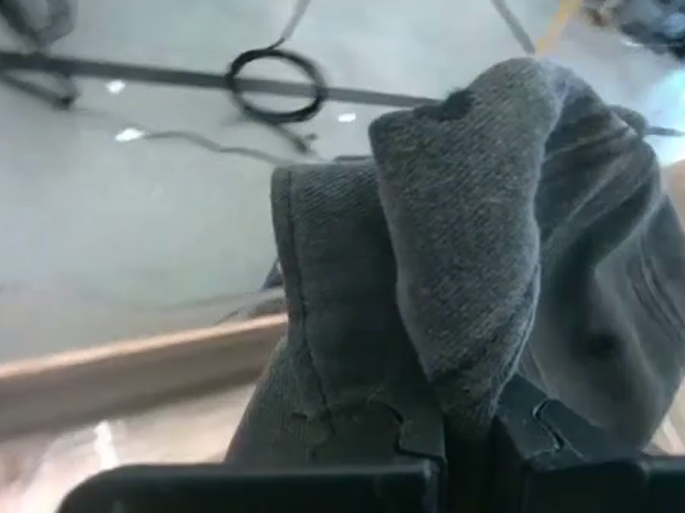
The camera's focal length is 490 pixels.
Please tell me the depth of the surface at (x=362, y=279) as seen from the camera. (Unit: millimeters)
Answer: Its depth is about 102 mm.
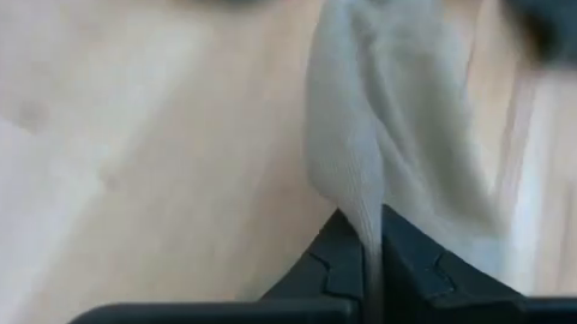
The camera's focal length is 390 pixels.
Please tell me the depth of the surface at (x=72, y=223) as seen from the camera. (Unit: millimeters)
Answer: Its depth is about 206 mm.
